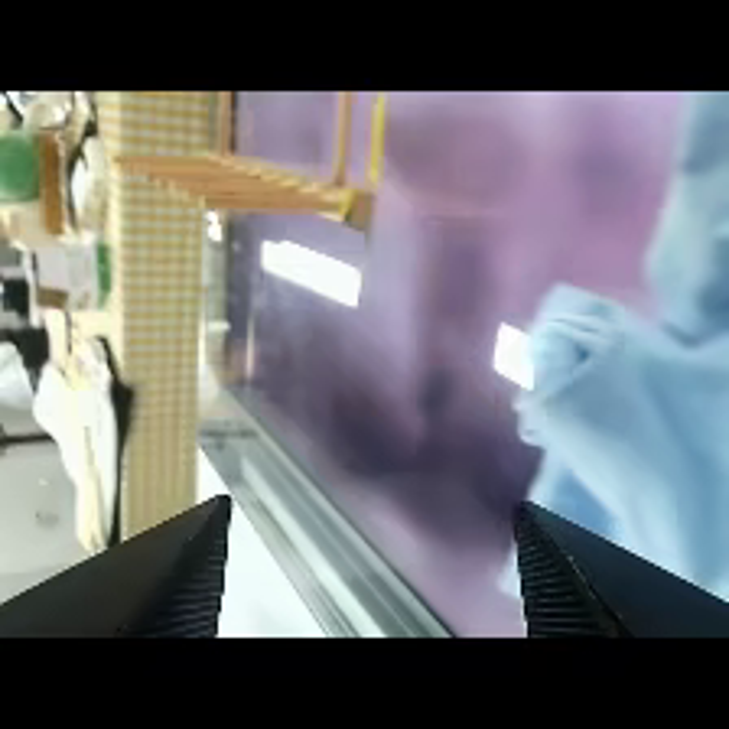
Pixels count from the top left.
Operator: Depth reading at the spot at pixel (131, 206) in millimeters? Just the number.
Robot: 1074
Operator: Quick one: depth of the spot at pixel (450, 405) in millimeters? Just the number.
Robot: 408
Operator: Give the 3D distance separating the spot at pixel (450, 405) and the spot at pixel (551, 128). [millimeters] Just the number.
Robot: 150
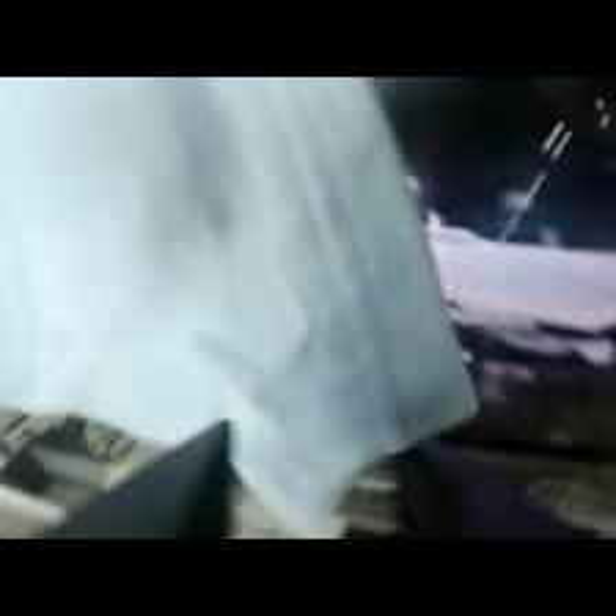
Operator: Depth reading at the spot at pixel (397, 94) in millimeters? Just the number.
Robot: 147
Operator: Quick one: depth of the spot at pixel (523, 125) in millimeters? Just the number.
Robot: 136
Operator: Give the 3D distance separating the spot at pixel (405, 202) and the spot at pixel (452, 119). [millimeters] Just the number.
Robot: 21
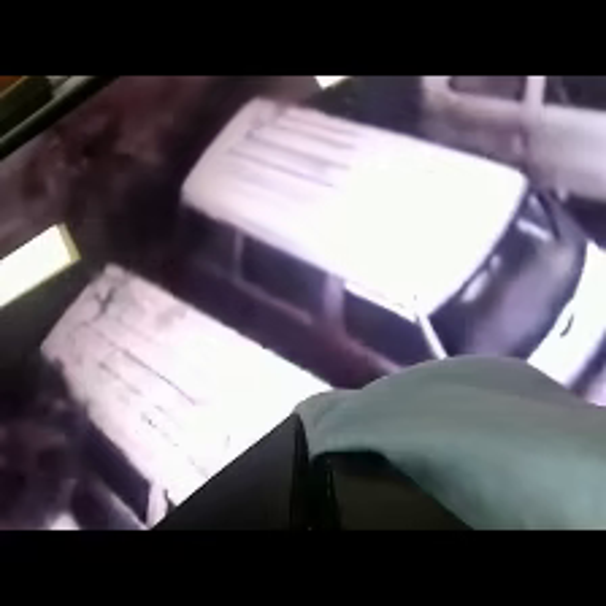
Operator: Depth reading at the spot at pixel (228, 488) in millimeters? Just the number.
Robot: 114
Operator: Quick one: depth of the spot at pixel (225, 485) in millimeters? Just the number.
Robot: 115
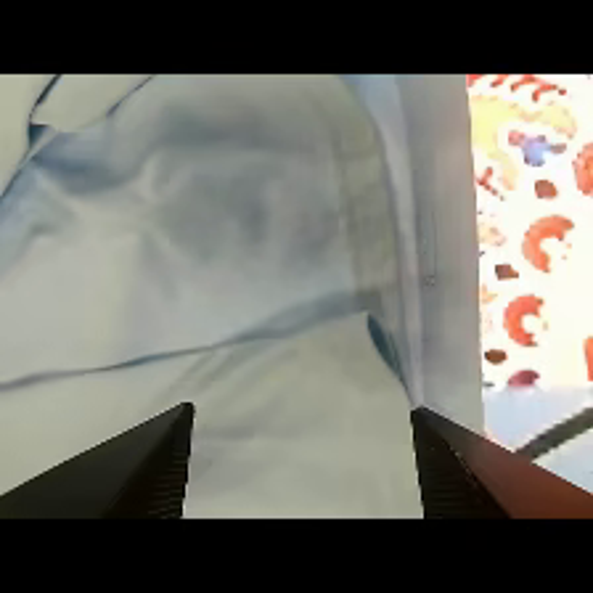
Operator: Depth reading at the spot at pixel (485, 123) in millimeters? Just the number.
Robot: 213
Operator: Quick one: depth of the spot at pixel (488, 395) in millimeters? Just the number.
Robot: 241
